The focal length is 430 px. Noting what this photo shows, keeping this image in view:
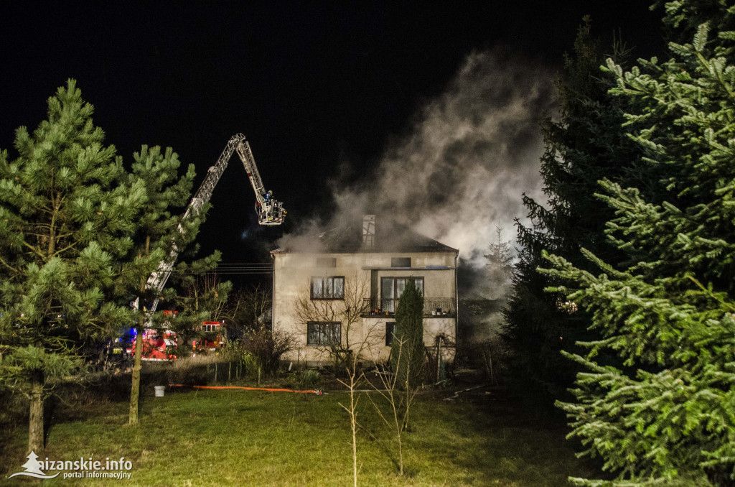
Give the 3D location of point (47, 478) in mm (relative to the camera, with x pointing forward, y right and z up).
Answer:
(7000, -5233, -3826)

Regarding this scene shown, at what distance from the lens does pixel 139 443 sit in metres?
8.80

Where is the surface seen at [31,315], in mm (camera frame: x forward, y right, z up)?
(6887, -5390, -1159)

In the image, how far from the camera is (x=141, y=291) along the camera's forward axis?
32.8 ft

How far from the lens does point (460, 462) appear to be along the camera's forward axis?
8.13m

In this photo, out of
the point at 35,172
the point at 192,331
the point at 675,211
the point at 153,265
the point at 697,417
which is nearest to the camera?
the point at 697,417

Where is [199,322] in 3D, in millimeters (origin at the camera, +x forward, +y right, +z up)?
(10430, -4077, -1930)

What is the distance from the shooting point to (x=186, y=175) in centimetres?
1082

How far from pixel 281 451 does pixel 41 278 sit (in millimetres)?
5285

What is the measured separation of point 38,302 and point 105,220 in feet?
5.89

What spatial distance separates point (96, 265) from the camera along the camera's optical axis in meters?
7.31

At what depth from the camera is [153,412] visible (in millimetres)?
11648

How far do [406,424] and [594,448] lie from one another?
270 inches

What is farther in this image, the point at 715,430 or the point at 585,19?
the point at 585,19

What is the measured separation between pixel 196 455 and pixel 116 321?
2966 mm

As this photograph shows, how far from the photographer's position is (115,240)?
8180 mm

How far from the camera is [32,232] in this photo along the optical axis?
7898mm

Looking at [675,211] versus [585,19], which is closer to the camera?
[675,211]

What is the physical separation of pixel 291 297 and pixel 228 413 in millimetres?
14184

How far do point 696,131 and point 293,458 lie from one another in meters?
7.96

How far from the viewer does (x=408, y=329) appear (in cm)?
1614

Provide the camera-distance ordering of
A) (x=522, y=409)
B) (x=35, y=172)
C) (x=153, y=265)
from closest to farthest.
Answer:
(x=35, y=172) < (x=153, y=265) < (x=522, y=409)

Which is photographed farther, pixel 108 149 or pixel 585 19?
pixel 585 19
